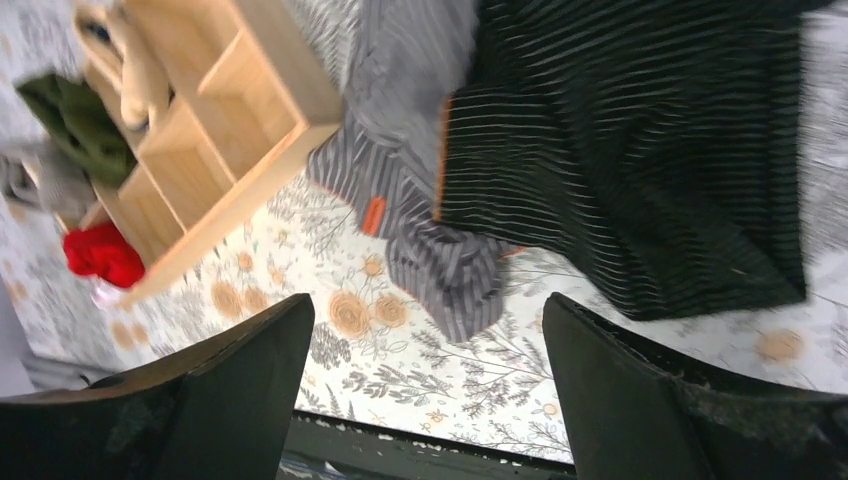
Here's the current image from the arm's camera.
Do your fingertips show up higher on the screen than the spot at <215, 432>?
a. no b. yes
b
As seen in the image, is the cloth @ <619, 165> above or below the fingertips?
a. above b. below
a
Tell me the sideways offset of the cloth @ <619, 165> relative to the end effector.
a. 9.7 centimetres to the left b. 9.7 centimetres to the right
b
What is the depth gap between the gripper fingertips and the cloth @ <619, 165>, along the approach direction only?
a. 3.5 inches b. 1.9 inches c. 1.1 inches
a
